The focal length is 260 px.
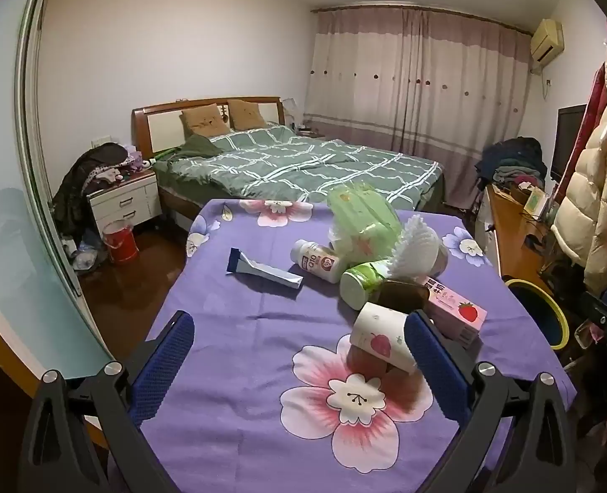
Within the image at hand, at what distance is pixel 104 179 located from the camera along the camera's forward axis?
4.392 feet

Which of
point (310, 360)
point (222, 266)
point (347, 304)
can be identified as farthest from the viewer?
point (222, 266)

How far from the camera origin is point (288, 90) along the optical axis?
2960 millimetres

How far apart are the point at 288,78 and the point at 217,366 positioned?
3.49 meters

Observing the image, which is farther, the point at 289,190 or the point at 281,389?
the point at 289,190

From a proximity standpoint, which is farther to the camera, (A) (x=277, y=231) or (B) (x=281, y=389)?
(A) (x=277, y=231)

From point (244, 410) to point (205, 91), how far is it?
8.843 feet

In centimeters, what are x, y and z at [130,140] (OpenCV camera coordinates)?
(-147.6, -91.0, 170.3)

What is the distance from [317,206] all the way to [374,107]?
9.710ft

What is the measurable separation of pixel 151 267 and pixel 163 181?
0.65 m

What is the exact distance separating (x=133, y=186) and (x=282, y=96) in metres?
2.27

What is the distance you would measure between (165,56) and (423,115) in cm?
283.6

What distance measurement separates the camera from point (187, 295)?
1.122 feet

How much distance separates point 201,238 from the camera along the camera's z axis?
50.7 cm

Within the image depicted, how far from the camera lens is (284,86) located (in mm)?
2865

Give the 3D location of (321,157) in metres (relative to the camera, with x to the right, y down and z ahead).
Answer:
(0.132, -0.651, 1.799)

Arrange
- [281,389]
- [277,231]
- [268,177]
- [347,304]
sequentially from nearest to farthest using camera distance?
[281,389], [347,304], [277,231], [268,177]

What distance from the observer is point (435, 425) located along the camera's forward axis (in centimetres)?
19.3

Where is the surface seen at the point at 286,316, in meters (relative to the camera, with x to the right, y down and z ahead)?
(-0.021, 0.091, 0.327)

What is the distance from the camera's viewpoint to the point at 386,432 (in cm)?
19.4

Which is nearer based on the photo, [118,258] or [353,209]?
[353,209]

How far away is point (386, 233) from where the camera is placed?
1.193 ft

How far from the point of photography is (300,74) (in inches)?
117.42
